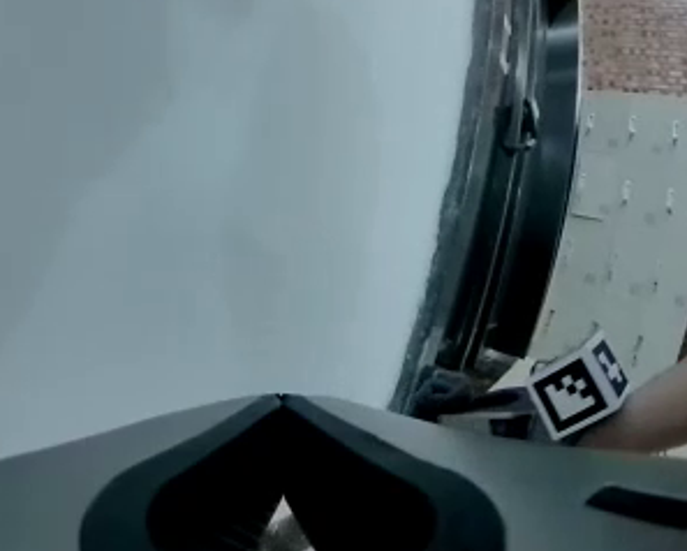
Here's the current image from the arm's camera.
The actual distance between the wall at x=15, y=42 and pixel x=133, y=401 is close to 24.8 cm.
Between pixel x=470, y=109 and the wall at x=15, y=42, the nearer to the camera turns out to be the wall at x=15, y=42.
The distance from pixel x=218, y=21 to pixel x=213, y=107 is 6.4 cm.
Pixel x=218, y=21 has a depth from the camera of 19.2 cm.
